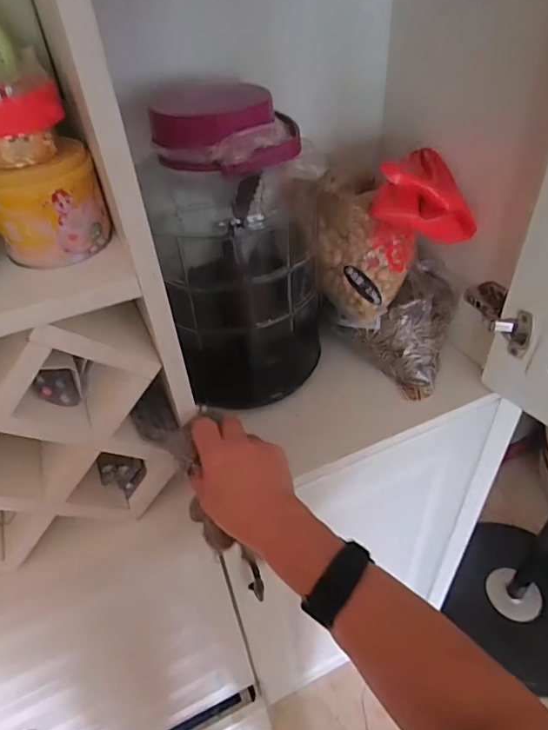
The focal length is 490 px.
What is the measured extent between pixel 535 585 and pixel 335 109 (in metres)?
1.260

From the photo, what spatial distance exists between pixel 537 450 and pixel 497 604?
19.96 inches

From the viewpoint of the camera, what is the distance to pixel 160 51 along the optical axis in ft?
1.935

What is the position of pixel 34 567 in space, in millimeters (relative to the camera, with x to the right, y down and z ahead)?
(-253, 214, 517)

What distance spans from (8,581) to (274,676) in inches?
34.13

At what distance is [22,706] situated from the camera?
0.647m

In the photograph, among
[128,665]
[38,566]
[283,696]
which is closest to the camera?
[38,566]

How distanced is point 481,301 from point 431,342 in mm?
79

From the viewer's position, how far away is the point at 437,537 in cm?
90.7

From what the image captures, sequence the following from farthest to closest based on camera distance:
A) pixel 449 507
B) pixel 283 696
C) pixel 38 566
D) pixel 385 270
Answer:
1. pixel 283 696
2. pixel 449 507
3. pixel 385 270
4. pixel 38 566

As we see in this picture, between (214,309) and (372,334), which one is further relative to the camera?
(372,334)

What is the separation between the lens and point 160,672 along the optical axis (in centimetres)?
81.2

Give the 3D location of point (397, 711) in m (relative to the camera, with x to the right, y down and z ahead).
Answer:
(0.086, 0.242, 0.341)

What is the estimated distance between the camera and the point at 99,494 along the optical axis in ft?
1.710

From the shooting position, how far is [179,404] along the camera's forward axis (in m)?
0.450

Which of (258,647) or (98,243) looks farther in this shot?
(258,647)

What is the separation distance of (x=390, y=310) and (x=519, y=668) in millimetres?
1087

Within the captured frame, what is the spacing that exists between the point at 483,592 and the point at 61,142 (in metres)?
1.384

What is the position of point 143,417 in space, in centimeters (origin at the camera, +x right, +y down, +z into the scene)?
(-13.3, 5.4, 50.0)

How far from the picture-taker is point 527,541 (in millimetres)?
1268

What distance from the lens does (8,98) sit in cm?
32.1

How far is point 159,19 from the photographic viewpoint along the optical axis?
570mm

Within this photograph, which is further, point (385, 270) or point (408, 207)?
point (385, 270)
